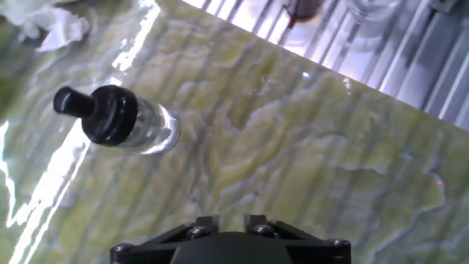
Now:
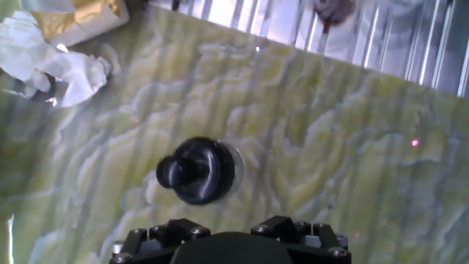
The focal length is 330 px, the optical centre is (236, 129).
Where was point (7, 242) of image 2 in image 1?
out of view
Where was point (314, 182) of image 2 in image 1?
[243, 165]
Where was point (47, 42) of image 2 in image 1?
out of view
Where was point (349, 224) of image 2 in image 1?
[273, 211]
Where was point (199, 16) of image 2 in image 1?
out of view
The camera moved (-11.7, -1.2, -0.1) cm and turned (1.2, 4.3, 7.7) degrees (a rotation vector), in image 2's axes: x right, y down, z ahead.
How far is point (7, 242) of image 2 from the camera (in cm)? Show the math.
Match in image 1: out of view, so can't triangulate
Depth ~ 40.0 cm
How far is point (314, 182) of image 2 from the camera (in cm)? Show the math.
Match in image 1: (243, 165)
Lens distortion: small
Corrected for the turn = (243, 165) rotated by (-1.2, -4.3, -7.7) degrees = (224, 172)
Shift in x = 224 - 314 = -90 px
Pixels from centre = 224 - 236 = -12 px
Depth = (focal length * move right - pixels from centre * move ahead) / shift = (330 * (-11.7) - (-12) * (-0.1)) / (-90) = (-3861 - 1.2) / (-90) = -3862.2 / (-90) = 42.9 cm
